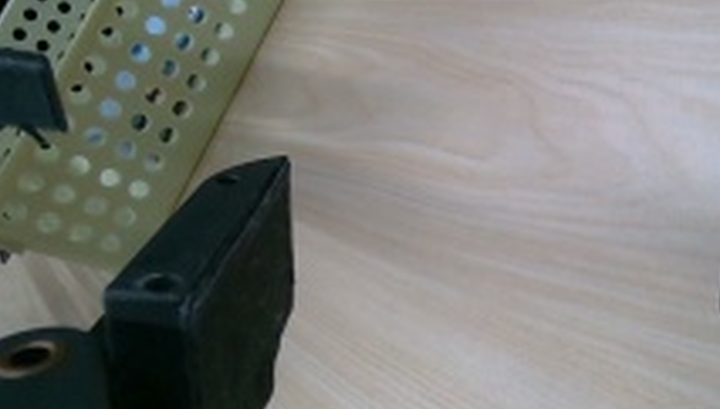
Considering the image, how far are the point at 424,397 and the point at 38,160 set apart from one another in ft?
0.72

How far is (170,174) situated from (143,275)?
0.32 meters

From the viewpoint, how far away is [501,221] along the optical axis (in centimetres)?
22.3

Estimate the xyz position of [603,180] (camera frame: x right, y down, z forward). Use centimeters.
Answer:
(6.8, -0.7, 20.0)

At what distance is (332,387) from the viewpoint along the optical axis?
0.834ft

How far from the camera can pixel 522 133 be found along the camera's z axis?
0.23 m

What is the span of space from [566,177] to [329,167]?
0.388ft

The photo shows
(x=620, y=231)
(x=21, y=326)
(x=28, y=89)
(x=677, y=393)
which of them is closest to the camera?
(x=677, y=393)

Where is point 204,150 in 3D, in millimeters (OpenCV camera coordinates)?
(-80, -29, 394)

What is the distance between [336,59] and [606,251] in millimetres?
177

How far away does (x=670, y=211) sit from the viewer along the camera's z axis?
0.18m

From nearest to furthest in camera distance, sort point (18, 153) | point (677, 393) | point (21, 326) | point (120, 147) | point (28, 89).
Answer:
point (677, 393)
point (28, 89)
point (18, 153)
point (120, 147)
point (21, 326)

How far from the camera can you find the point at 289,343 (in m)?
0.28

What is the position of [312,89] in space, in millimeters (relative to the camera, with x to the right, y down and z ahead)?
(-21, -53, 336)

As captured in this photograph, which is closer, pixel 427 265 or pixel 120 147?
pixel 427 265

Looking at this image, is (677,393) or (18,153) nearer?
(677,393)

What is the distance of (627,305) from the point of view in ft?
0.60

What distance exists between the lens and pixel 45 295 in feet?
1.59

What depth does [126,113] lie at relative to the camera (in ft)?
1.19

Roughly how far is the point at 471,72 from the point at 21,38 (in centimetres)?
37.8

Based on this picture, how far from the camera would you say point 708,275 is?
16.8cm

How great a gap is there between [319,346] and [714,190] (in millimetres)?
148

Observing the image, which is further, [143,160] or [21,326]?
[21,326]
